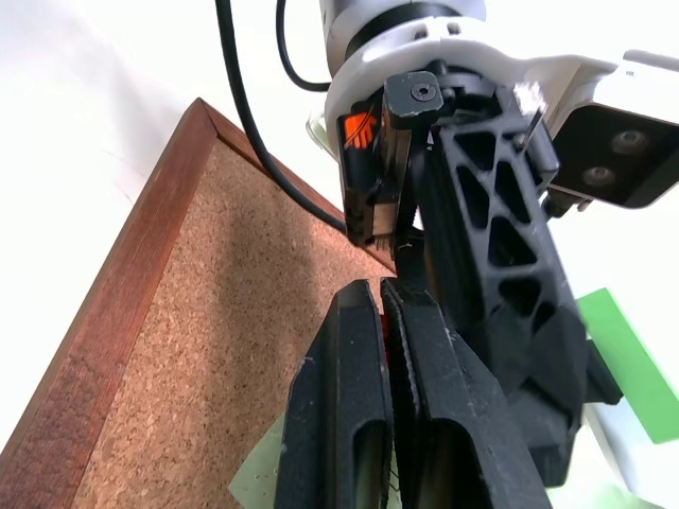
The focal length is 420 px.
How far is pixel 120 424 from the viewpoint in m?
0.113

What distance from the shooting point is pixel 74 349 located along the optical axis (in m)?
0.115

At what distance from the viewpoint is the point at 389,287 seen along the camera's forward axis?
0.280ft

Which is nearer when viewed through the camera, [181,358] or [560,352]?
[560,352]

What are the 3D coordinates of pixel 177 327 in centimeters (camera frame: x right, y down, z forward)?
(-5.2, 2.5, 14.1)

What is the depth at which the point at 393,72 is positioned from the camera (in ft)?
0.390

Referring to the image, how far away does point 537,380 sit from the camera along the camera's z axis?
83 mm

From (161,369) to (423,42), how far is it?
4.80 inches

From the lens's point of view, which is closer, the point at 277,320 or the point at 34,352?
the point at 34,352

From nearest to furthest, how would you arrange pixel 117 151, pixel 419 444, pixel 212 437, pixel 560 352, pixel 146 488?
1. pixel 419 444
2. pixel 560 352
3. pixel 146 488
4. pixel 212 437
5. pixel 117 151

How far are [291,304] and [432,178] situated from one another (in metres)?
0.105

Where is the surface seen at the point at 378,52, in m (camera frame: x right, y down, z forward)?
(0.013, -0.058, 0.120)

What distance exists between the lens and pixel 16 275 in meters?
0.117

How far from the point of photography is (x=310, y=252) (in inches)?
8.77

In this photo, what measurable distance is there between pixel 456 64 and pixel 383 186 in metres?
0.038

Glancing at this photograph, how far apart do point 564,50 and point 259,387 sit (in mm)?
142

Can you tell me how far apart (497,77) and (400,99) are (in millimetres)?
32

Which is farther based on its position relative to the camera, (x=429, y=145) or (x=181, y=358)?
(x=181, y=358)

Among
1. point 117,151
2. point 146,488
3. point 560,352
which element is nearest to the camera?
point 560,352

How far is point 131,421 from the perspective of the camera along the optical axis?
0.116 m

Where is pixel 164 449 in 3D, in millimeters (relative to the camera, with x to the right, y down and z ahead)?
(-48, 56, 119)

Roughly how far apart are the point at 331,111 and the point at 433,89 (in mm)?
38

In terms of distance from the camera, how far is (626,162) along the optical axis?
0.116 meters
